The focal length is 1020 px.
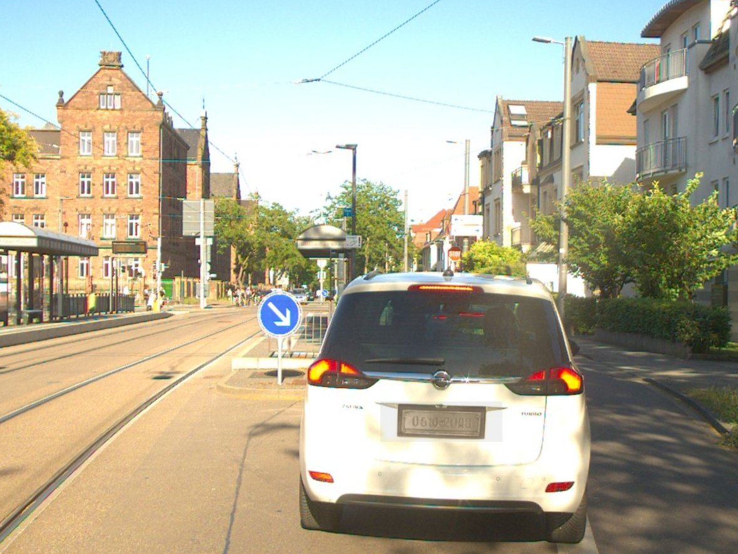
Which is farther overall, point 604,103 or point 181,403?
point 604,103

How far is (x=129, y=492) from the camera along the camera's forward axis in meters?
7.76

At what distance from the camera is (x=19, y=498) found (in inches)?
296

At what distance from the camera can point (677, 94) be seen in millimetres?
36079

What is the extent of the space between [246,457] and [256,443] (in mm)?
892

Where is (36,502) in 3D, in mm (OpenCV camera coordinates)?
(-2441, 1576, 7532)

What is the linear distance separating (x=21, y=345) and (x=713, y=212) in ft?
63.0

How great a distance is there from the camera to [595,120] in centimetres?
4963

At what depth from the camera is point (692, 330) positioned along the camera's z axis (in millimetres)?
23245

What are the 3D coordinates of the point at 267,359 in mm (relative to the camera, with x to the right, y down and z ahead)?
(-1749, 1366, 17714)

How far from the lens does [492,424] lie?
19.2 ft

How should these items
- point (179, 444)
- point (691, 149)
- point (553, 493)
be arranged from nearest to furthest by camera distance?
point (553, 493) < point (179, 444) < point (691, 149)

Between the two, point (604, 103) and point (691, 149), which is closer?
point (691, 149)

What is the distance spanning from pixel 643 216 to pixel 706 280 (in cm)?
649

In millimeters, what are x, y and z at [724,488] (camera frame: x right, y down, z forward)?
(2987, 1687, 8437)

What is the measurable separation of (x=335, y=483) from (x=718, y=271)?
2474 cm

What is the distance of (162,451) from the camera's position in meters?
9.79

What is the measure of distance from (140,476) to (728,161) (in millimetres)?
28499

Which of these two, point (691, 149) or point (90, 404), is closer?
point (90, 404)

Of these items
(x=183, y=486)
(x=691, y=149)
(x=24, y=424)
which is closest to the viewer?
(x=183, y=486)

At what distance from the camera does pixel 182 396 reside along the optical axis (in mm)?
14567

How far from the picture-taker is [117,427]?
11484 millimetres

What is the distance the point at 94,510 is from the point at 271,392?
24.3 ft
